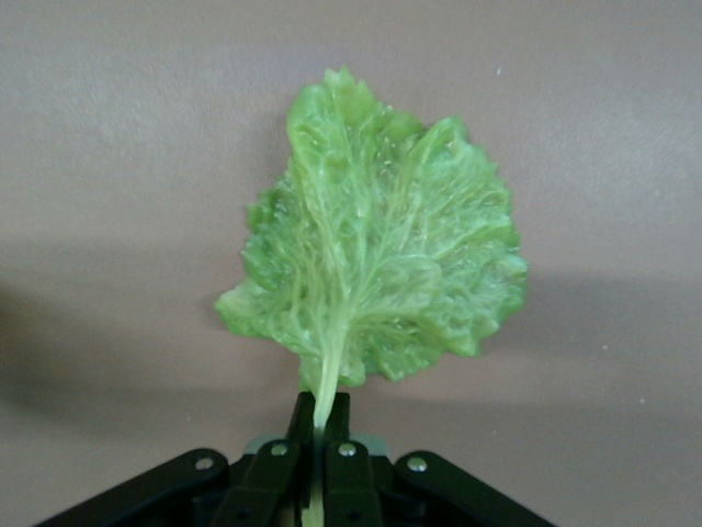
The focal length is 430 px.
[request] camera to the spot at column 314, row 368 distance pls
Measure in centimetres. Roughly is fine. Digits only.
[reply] 15
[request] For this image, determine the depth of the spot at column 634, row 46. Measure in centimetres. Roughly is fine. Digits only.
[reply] 16
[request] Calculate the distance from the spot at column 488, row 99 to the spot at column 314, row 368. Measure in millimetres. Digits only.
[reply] 119
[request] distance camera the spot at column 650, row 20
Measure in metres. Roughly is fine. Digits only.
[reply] 0.16
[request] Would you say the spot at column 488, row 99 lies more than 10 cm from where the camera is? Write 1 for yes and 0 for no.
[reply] 1
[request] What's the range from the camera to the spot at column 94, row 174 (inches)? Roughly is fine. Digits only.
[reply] 6
